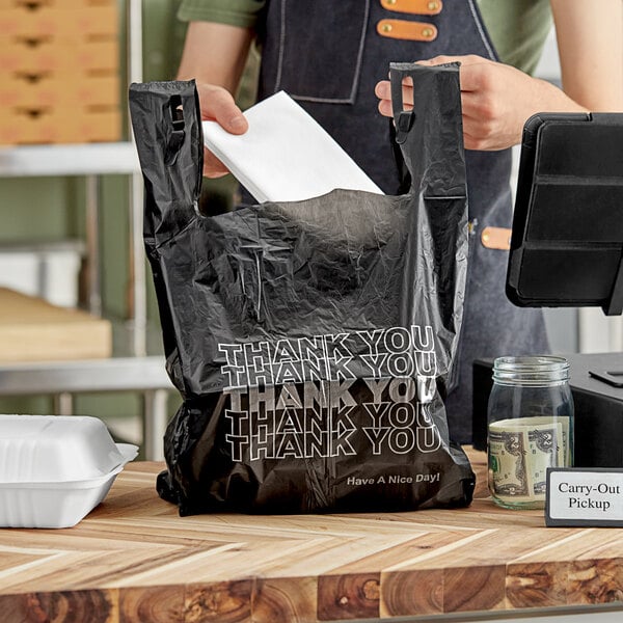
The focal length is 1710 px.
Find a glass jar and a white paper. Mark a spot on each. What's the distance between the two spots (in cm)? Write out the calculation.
Glass jar: pixel (527, 428), depth ≈ 151.8 cm
White paper: pixel (286, 154), depth ≈ 159.0 cm
Difference across the image ≈ 33.1 cm
Depth difference = 159.0 - 151.8 = 7.2 cm
Straight-line distance = sqrt(difference across the image^2 + depth difference^2) = sqrt(33.1^2 + 7.2^2) = 33.9 cm
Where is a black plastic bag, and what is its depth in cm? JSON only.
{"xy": [310, 322], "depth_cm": 150.5}
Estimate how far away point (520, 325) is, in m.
2.14
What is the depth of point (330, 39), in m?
2.10
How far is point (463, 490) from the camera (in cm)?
153.5
